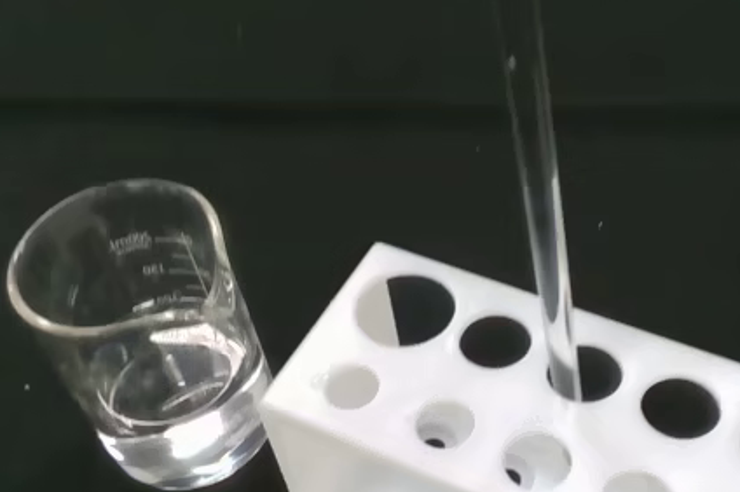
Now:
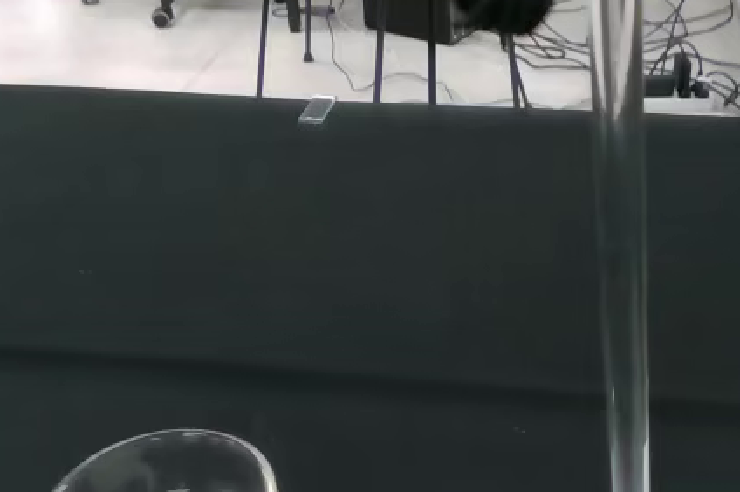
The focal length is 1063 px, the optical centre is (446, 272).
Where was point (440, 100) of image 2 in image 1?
out of view
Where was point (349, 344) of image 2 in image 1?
[304, 74]
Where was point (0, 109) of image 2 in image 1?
out of view
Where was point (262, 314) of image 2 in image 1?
[215, 48]
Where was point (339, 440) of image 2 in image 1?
[299, 171]
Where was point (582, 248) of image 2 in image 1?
out of view
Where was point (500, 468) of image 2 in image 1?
[452, 187]
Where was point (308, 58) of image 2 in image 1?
out of view
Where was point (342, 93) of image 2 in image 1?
out of view
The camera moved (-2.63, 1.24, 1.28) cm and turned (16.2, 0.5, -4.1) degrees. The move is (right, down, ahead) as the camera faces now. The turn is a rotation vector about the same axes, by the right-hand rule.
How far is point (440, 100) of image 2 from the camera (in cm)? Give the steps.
Same point in image 1: out of view, so can't triangulate
Depth by eye ≈ 276.9 cm
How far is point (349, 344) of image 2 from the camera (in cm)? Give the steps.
Same point in image 1: (304, 74)
Lens distortion: small
Corrected for the turn = (304, 74) rotated by (-16.2, -0.5, 4.1) degrees = (300, 367)
Shift in x = 300 - 349 = -49 px
Pixels from centre = 300 - 446 = -146 px
Depth = (focal length · move right - pixels from centre · move ahead) / shift = (1063 · (-2.63) - (-146) · 1.28) / (-49) = (-2795.69 - (-186.88)) / (-49) = -2608.81 / (-49) = 53.2 cm
